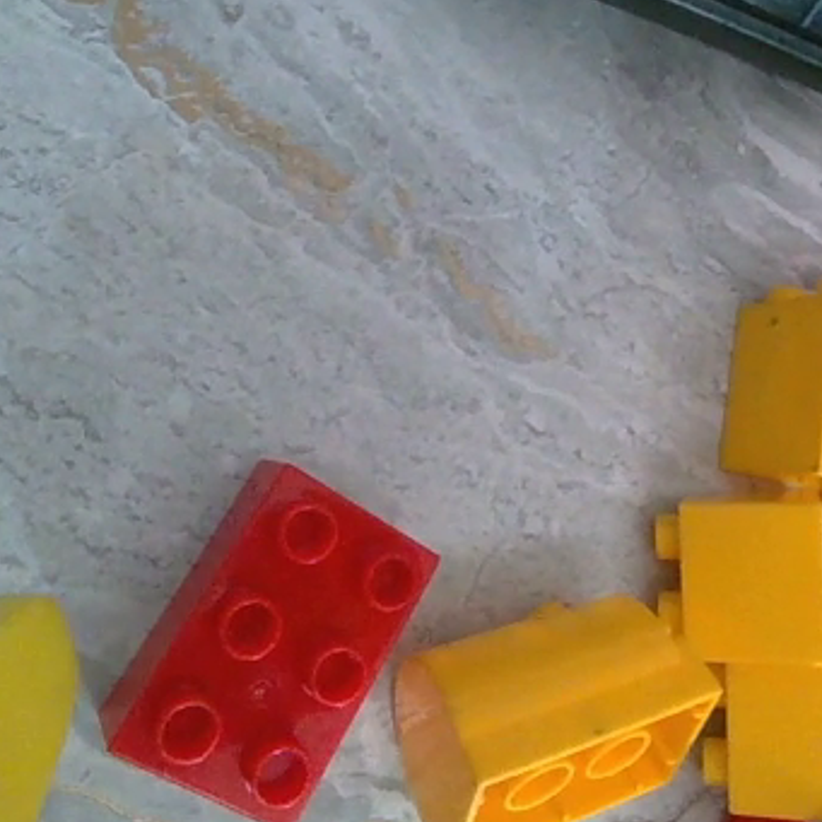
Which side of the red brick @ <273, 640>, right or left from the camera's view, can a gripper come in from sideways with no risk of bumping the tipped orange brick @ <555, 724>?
left
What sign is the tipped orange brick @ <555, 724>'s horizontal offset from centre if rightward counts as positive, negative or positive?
positive
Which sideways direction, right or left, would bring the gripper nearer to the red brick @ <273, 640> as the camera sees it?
left
